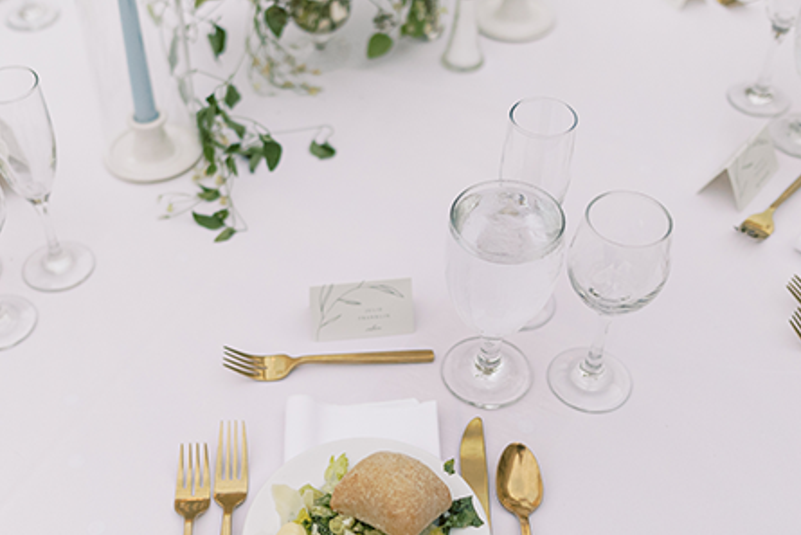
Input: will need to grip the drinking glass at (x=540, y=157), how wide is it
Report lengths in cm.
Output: Approximately 6.0cm
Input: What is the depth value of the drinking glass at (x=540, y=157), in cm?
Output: Approximately 93.3cm
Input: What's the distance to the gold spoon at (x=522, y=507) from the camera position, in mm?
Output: Approximately 805mm
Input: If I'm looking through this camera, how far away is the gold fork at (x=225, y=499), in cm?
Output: Approximately 81.2cm
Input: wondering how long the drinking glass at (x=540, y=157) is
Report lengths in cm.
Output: Approximately 20.0cm
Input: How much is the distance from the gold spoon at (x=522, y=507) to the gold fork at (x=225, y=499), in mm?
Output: Approximately 224mm
